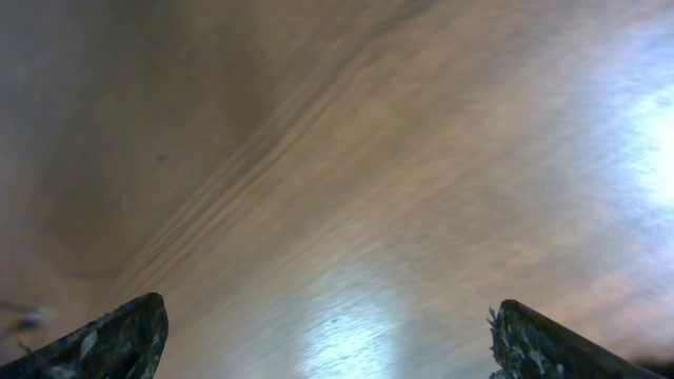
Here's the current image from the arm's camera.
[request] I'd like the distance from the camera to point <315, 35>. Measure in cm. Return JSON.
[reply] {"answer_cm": 22.7}
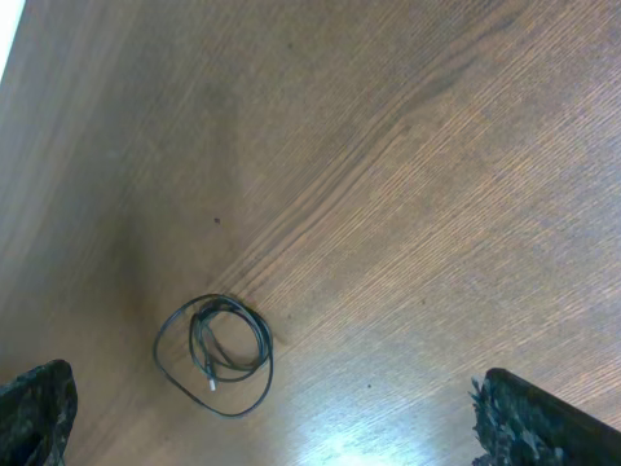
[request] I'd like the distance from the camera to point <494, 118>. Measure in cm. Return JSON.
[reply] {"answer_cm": 30.6}
